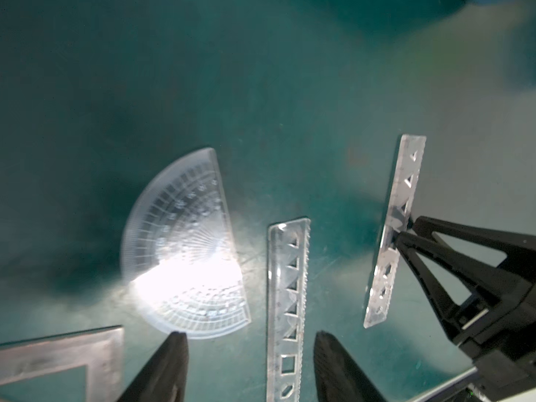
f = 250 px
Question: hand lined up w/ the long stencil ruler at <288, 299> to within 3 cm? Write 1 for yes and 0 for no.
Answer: 0

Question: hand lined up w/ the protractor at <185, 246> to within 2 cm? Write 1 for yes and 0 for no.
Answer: 0

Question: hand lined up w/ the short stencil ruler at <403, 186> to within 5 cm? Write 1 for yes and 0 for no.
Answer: 0

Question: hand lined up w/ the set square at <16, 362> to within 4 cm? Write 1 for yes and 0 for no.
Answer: 0

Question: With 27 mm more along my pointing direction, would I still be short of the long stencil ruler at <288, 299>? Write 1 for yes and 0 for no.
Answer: 1

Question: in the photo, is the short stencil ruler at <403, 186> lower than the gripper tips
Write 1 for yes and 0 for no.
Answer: 0

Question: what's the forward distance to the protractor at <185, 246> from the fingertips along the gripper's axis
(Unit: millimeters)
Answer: 42 mm

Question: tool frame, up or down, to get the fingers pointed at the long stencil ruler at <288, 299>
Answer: down

